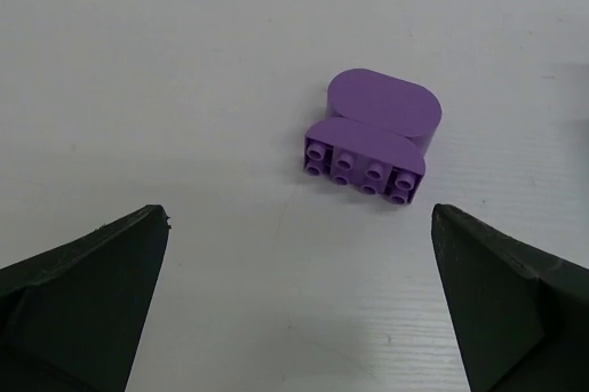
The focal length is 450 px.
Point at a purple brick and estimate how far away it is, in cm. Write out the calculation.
Pixel: (361, 156)
Endpoints: (305, 138), (422, 177)
Apparent size = √((422 - 305)² + (177 - 138)²) = 123 px
Actual size ≈ 6.3 cm
Depth = focal length · actual size / apparent size = 450 · 6.3 / 123 = 23.0 cm
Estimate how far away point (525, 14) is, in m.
0.331
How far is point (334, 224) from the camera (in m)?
0.235
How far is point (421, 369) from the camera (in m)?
0.198
